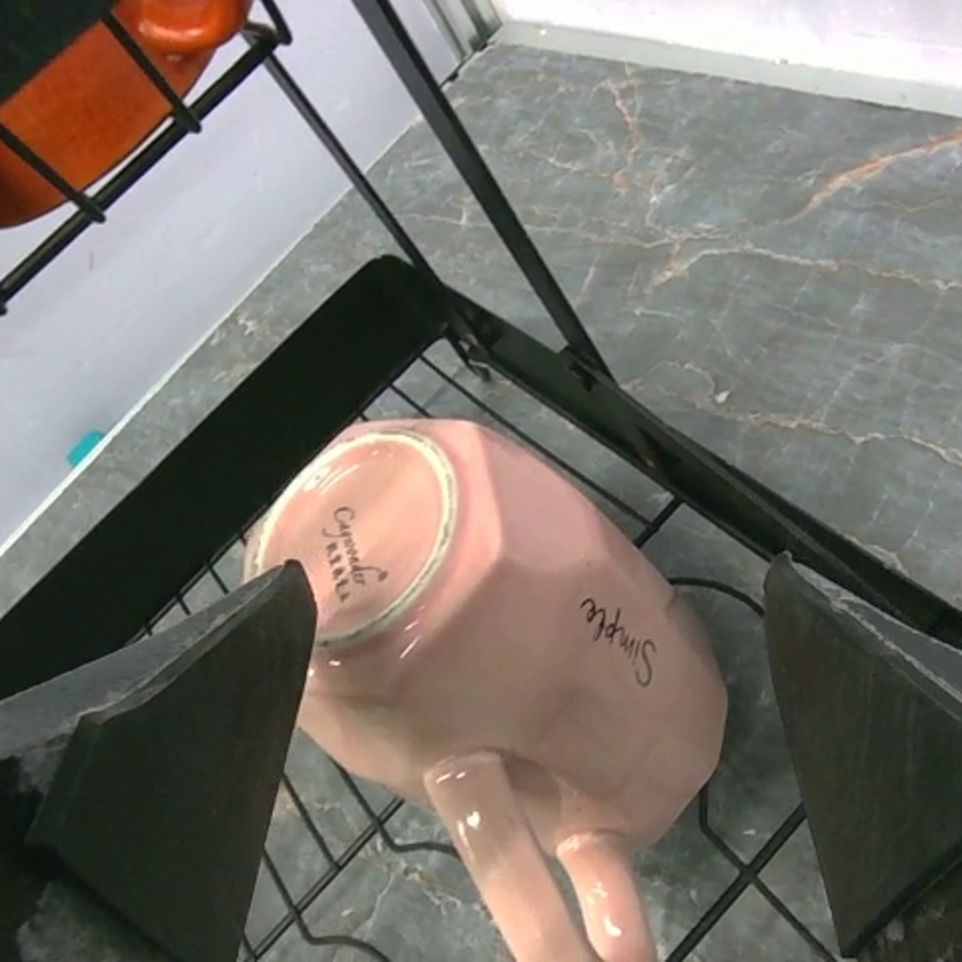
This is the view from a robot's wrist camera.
<question>If you swept your eyes down from the top edge of the picture, which of the orange cup at (85, 111) or the beige cup at (516, 690) would you come to first?
Options: the beige cup | the orange cup</question>
<answer>the orange cup</answer>
<question>Sweeping your eyes right to left across the picture, which one do you see second, the beige cup at (516, 690) or the orange cup at (85, 111)?
Options: the orange cup | the beige cup</question>
<answer>the orange cup</answer>
<question>Which way should I push the orange cup at (85, 111) to get it closer to the beige cup at (516, 690): right or left, from the camera's view?
Options: right | left</question>
<answer>right</answer>
